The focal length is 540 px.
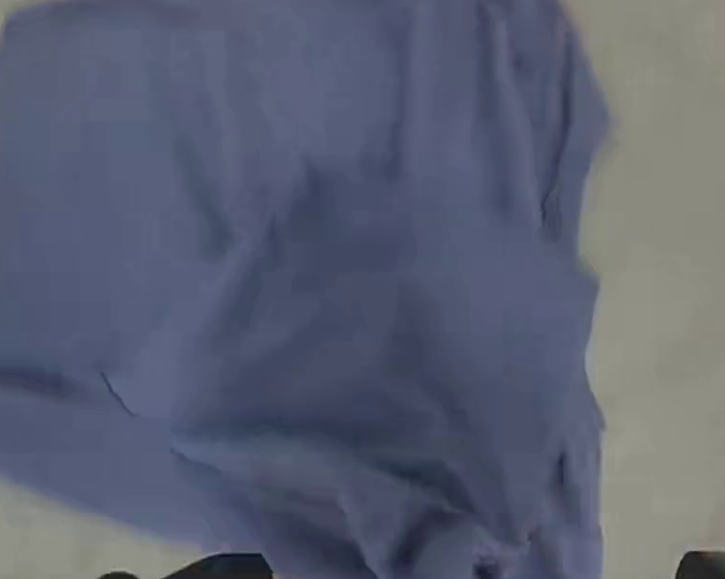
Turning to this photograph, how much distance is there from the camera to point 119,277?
301 mm

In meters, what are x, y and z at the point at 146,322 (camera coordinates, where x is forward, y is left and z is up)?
(0.281, 0.119, -0.016)

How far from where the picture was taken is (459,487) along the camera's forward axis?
0.202 meters

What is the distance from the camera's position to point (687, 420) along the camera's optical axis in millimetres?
198

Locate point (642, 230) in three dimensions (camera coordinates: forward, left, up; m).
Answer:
(0.241, -0.138, 0.032)

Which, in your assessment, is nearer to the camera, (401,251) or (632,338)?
(632,338)

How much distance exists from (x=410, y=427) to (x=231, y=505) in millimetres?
89

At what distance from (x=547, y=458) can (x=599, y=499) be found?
2.9 centimetres

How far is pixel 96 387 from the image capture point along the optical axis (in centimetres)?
27.4

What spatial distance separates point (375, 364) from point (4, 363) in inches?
9.71

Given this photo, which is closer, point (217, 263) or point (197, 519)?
point (197, 519)

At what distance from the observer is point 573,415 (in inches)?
8.20

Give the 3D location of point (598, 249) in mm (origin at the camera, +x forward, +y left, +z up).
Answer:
(242, -113, 21)

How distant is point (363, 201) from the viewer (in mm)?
282

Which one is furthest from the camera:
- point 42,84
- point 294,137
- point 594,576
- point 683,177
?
point 42,84

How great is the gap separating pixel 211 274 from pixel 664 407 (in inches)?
9.20

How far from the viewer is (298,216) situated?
0.288 metres

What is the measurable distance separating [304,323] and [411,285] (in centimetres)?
5.3

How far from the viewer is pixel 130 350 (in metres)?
0.277

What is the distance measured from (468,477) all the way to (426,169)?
161 millimetres

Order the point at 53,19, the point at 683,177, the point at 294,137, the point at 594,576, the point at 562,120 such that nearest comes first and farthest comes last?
1. the point at 594,576
2. the point at 683,177
3. the point at 562,120
4. the point at 294,137
5. the point at 53,19

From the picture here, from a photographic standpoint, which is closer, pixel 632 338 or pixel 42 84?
pixel 632 338

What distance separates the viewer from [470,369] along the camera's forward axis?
0.227 meters
